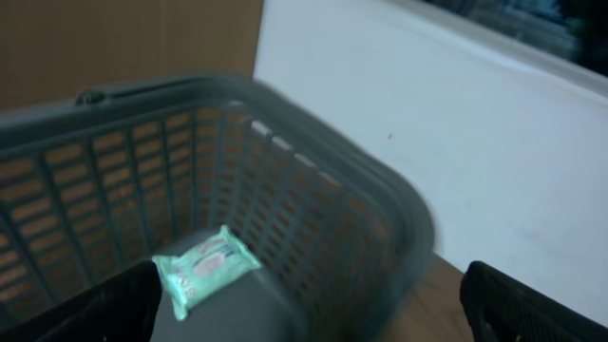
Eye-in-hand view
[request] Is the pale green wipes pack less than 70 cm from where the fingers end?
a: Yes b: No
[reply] a
